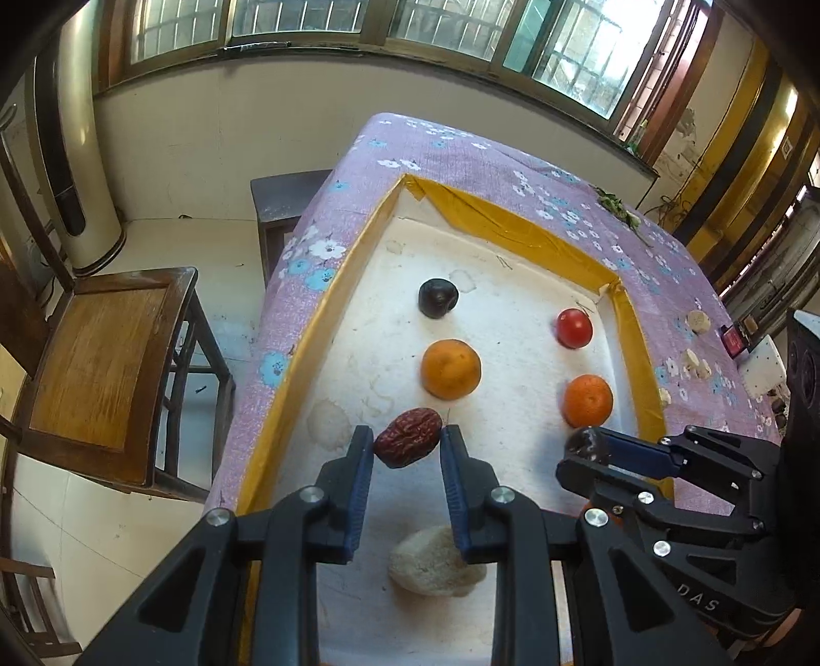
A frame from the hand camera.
Input: What is the 3D position of the wrinkled red date relative to the camera, given as x, y, z in centimeters with axes x right, y down, z forward?
Output: (0.2, 3.2, 11.7)
